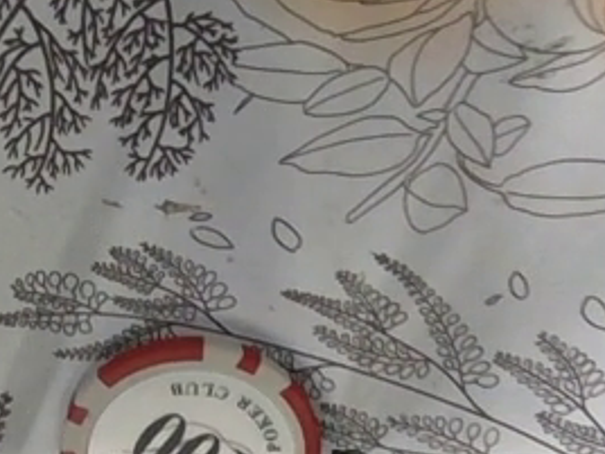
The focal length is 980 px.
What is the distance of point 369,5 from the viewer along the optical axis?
0.127 meters

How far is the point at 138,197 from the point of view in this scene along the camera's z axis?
0.133 meters

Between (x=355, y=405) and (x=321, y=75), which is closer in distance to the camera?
(x=321, y=75)

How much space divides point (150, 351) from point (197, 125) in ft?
0.113

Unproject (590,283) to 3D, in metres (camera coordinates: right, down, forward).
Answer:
(0.041, 0.009, 0.147)

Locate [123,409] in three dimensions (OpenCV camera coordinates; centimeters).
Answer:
(-2.7, 2.8, 14.5)

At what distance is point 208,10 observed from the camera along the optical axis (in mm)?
125

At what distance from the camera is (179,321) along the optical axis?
14.1cm

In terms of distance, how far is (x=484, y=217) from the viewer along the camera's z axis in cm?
14.1

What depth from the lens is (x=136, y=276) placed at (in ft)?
0.450

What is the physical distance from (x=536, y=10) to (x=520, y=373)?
53 mm

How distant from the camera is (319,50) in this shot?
129 millimetres

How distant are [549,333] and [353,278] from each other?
31mm

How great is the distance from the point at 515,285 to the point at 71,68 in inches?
2.73

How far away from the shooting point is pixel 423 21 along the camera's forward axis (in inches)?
5.07

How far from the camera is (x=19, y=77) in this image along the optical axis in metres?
0.125

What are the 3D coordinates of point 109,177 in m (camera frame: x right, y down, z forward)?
(-0.026, -0.007, 0.131)

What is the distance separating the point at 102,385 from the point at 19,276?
0.021 meters

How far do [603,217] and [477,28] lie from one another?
33 mm
